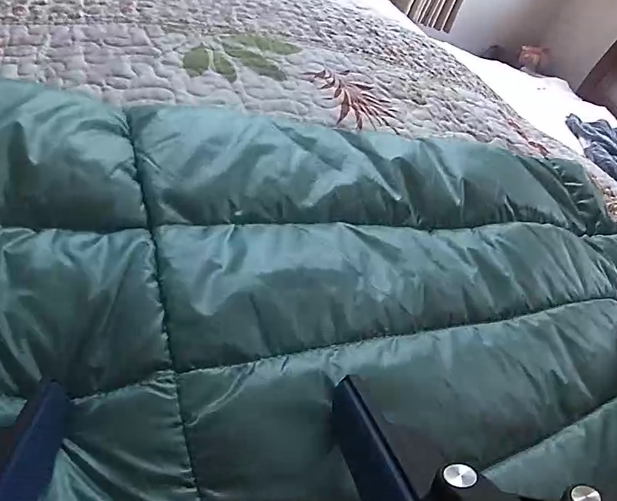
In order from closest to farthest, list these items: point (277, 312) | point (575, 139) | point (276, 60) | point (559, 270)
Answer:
point (277, 312) → point (559, 270) → point (276, 60) → point (575, 139)

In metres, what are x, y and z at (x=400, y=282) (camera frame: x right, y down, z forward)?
(0.033, 0.011, 0.167)

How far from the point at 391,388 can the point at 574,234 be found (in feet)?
0.614

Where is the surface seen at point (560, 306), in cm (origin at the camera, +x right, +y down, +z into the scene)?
(12.1, 2.5, 19.9)

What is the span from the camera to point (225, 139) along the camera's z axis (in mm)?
185

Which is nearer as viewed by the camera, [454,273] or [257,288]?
[257,288]

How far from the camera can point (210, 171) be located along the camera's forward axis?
17.0 cm

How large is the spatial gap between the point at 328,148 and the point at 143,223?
95mm

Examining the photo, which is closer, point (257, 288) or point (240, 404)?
point (240, 404)

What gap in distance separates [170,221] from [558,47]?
124.72 inches

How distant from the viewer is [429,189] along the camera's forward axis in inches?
8.54

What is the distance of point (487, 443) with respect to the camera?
5.54 inches

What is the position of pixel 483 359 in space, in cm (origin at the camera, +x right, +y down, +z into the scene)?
(6.4, 3.8, 15.8)

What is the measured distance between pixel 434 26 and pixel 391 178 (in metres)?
2.306

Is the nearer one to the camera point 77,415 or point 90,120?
point 77,415

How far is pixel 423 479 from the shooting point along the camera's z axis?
0.081 m

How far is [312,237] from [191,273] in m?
0.049

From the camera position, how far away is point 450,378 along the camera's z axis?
0.148 m

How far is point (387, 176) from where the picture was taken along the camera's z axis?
0.689 ft

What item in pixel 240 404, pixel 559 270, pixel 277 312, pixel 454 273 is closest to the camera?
pixel 240 404

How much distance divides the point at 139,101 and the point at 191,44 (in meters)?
0.107

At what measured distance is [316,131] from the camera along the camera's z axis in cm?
21.5

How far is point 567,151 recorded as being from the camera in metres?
0.607
